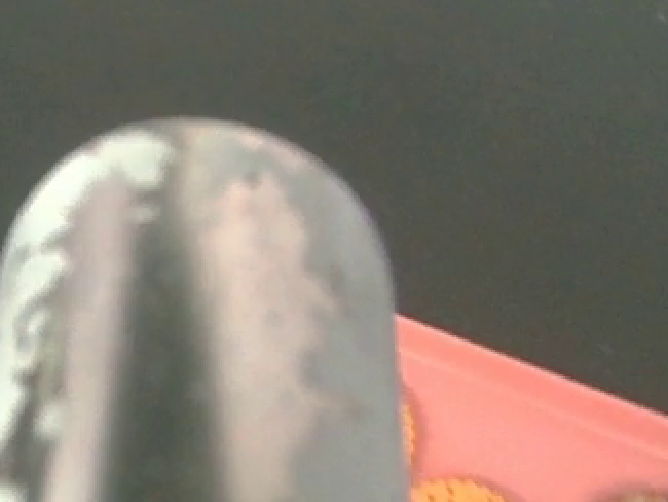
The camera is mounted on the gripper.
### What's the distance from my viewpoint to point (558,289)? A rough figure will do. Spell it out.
thirty-seven centimetres

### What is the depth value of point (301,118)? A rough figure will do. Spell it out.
forty-one centimetres

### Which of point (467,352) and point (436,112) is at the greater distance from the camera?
point (436,112)

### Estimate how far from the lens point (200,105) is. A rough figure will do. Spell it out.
forty-one centimetres

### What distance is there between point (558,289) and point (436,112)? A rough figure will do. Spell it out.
ten centimetres

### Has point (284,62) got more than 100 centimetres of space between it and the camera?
no

